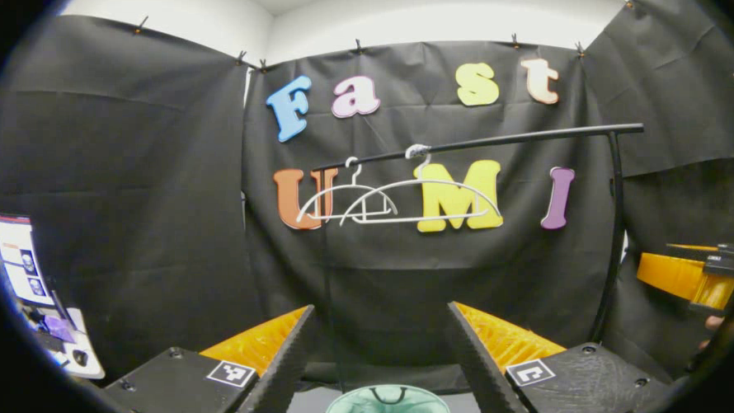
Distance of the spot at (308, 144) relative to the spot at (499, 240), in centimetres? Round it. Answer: Taking depth into account, the spot at (499, 240) and the spot at (308, 144) are 88 centimetres apart.
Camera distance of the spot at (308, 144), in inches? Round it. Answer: Seen from the camera, the spot at (308, 144) lies at a depth of 42 inches.
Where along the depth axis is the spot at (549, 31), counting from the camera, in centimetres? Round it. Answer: The depth of the spot at (549, 31) is 96 centimetres.
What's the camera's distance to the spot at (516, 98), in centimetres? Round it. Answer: The spot at (516, 98) has a depth from the camera of 84 centimetres.
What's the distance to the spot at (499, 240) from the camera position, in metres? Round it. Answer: From the lens, the spot at (499, 240) is about 0.89 metres away.
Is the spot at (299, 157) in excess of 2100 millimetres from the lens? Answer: nope
